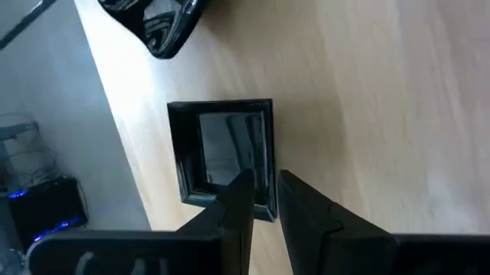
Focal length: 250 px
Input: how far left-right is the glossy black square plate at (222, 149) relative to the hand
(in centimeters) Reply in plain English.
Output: Measured left/right from the fingertips, the glossy black square plate at (222, 149) sits 2.3 cm left.
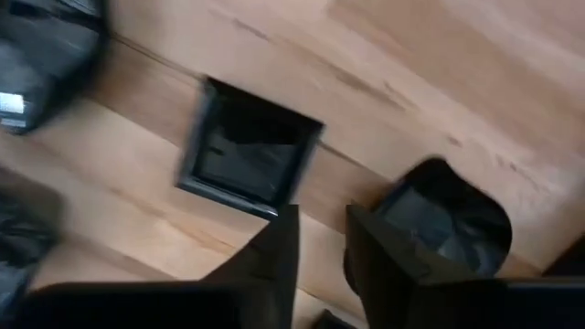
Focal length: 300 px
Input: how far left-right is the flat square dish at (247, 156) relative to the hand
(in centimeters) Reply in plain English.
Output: Measured left/right from the fingertips, the flat square dish at (247, 156) sits 3.9 cm left.
